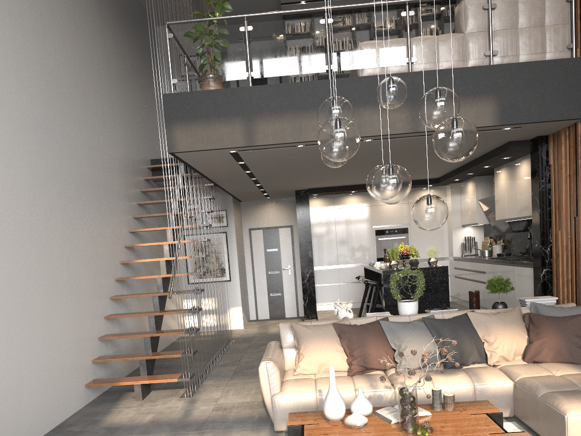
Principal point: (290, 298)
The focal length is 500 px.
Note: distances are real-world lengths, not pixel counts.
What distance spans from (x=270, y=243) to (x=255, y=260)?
494 millimetres

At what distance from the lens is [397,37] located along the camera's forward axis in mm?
5109

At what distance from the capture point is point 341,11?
8.95 metres

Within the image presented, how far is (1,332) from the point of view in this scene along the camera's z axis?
4110 mm

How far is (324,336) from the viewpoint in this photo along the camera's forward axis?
183 inches

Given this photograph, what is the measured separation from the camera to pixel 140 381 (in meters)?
5.49

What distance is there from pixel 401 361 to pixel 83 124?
4.63 metres

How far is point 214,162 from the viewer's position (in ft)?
19.5

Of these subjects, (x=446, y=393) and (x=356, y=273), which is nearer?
(x=446, y=393)

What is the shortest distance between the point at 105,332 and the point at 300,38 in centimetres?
406

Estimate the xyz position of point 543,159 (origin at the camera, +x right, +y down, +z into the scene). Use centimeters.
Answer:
(299, -165, 587)

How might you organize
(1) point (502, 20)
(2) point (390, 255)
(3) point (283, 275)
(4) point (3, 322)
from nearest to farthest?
(4) point (3, 322) → (1) point (502, 20) → (2) point (390, 255) → (3) point (283, 275)

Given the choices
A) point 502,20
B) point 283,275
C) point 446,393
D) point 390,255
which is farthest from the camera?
point 283,275

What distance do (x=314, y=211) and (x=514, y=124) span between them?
5151 millimetres

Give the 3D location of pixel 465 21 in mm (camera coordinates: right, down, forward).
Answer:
(1787, -2833, 5071)

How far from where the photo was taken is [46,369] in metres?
4.76

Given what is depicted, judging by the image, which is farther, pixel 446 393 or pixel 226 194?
pixel 226 194

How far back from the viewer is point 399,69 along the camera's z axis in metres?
5.17

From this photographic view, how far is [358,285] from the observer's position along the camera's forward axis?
32.9 feet

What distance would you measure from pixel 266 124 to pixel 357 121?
940 millimetres

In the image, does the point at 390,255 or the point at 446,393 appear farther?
the point at 390,255

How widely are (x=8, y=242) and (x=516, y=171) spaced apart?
20.8 feet

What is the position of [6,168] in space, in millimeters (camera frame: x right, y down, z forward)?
(-2480, -1140, 4338)
